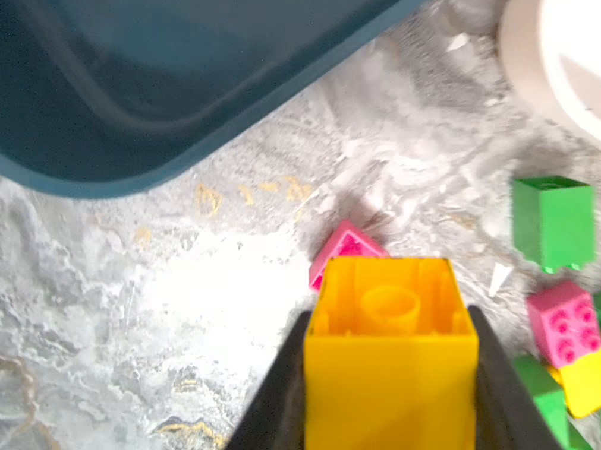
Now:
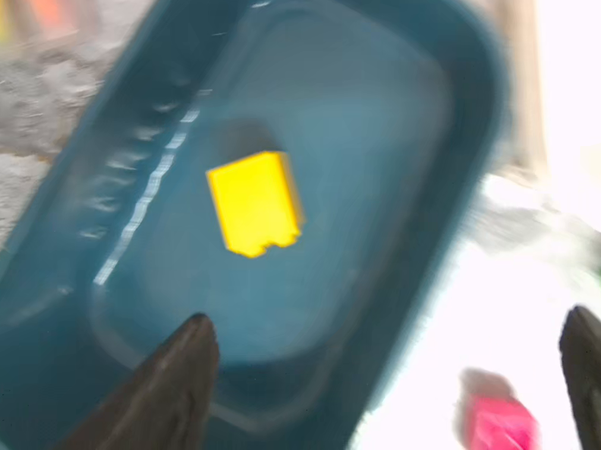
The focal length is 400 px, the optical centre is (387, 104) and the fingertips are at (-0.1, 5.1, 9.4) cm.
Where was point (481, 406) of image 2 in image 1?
[346, 227]
